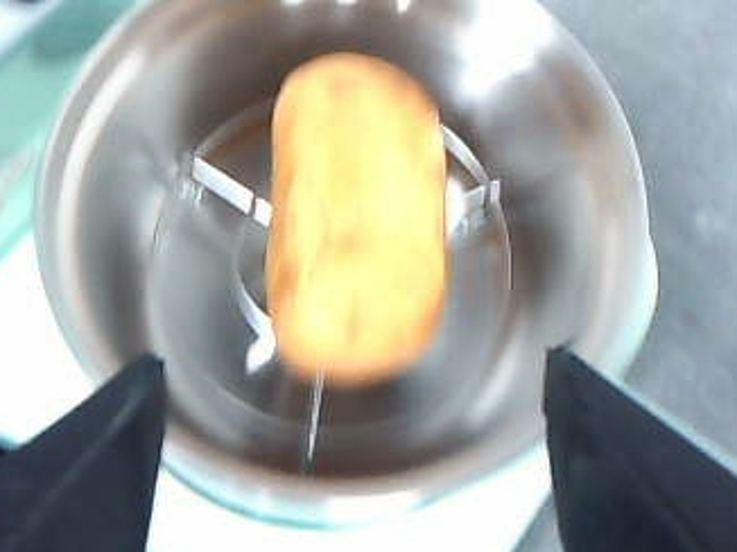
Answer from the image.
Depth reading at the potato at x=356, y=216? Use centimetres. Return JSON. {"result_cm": 25.9}
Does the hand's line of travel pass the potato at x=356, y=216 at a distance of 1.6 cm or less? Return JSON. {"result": false}
